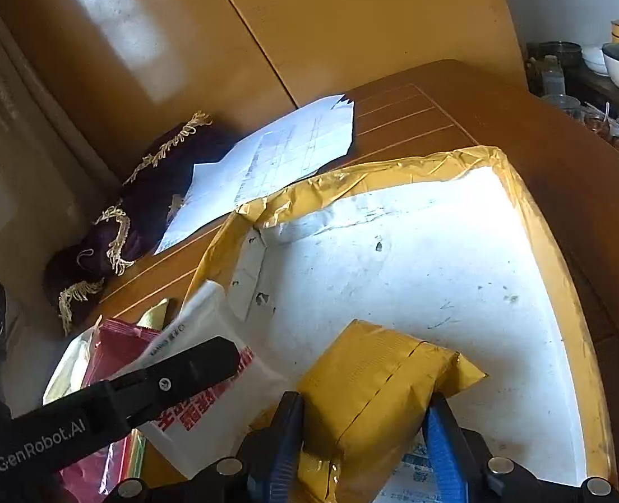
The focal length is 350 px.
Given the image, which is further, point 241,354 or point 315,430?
point 241,354

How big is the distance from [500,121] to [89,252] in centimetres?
59.0

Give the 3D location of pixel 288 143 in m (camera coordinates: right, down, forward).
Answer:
(-0.032, -0.149, 0.459)

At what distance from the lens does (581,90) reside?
0.744m

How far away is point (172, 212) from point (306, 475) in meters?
0.476

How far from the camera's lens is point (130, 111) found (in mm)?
569

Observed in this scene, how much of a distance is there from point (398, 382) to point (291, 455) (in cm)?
4.1

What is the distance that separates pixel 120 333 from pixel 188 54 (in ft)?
1.634

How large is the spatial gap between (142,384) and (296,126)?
46.7cm

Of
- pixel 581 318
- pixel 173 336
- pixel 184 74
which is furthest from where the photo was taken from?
pixel 184 74

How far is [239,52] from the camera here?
51.9 centimetres

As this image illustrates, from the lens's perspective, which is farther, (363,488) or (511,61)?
(511,61)

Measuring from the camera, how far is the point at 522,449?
0.096 m

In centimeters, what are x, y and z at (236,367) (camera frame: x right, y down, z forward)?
(-3.1, 4.7, 13.7)

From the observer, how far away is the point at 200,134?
1.824 feet

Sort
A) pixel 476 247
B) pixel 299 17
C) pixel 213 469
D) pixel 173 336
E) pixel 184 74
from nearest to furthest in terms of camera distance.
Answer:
pixel 213 469 < pixel 173 336 < pixel 476 247 < pixel 299 17 < pixel 184 74

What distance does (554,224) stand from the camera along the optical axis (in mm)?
168

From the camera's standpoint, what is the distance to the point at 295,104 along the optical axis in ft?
1.905

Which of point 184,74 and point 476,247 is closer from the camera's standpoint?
point 476,247

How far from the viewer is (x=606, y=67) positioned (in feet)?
1.941

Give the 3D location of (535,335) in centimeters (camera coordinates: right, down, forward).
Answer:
(9.9, 3.4, 12.5)

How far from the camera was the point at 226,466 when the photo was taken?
0.232 ft

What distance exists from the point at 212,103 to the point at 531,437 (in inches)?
25.46
